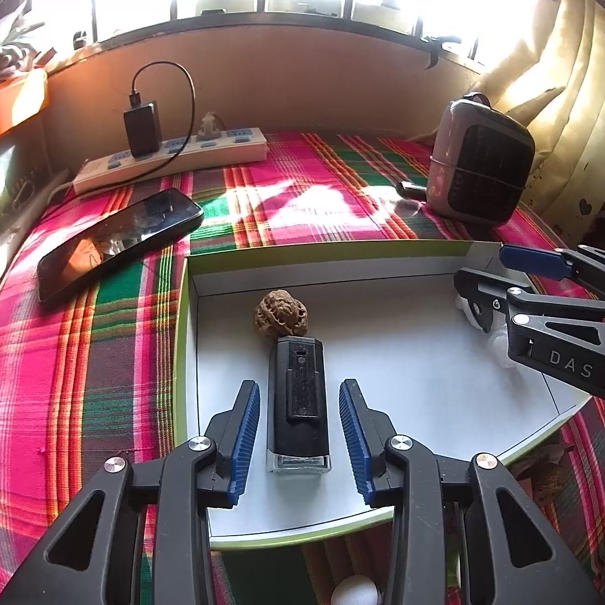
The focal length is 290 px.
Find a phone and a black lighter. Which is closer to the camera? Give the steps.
Phone: pixel (164, 217), depth ~ 21.8 cm
Black lighter: pixel (297, 394), depth ~ 12.4 cm
Depths: 12.4 < 21.8
Answer: black lighter
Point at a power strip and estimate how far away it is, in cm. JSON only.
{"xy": [237, 147], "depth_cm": 29.5}
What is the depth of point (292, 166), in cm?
31.3
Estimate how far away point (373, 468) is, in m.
0.071
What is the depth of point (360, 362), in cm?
15.9
